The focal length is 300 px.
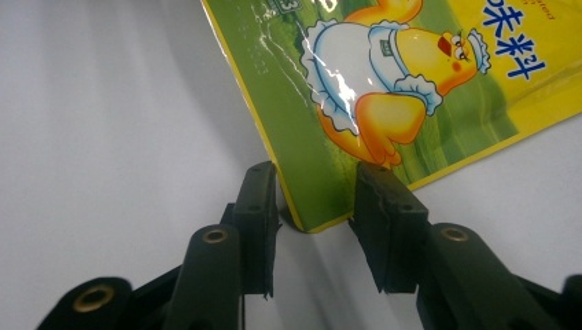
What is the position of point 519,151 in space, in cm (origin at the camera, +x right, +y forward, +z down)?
(9.4, 12.1, -0.6)

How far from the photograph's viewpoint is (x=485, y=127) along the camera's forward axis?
9.8 cm

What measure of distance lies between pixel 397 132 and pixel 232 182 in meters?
0.06

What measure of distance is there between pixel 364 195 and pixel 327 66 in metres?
0.04

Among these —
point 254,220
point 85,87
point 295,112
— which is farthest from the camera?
point 85,87

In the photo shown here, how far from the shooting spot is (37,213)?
0.11 meters

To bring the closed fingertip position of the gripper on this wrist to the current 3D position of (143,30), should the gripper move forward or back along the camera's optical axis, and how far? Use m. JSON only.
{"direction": "forward", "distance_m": 0.038}

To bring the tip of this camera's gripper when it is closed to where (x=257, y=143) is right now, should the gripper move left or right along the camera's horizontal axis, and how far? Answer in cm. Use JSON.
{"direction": "left", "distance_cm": 2.2}

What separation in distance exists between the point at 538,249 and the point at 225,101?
0.433ft

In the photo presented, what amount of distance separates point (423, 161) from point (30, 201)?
0.460 feet

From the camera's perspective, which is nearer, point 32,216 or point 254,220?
point 254,220

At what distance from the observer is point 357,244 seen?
10.2 centimetres

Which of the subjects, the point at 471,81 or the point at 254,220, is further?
the point at 471,81

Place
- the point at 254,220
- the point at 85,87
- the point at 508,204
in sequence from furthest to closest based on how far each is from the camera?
the point at 85,87 → the point at 508,204 → the point at 254,220

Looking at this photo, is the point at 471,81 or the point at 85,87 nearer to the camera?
the point at 471,81

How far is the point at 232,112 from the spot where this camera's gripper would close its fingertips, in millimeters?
49

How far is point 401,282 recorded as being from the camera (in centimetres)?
7.0

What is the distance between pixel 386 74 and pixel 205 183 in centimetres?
7.5

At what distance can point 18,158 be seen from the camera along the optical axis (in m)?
0.12

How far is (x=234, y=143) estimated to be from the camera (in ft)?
0.40

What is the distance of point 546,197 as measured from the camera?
113 millimetres

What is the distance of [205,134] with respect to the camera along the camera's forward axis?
0.12m

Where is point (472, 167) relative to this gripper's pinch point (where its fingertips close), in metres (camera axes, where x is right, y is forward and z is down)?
(0.064, 0.006, -0.008)

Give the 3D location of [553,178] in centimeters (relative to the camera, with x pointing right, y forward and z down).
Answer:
(10.4, 11.6, 0.5)

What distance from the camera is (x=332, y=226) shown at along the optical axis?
3.79 inches

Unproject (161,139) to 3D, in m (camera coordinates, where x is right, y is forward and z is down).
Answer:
(-0.053, 0.122, -0.011)

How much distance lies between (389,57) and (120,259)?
0.11 meters
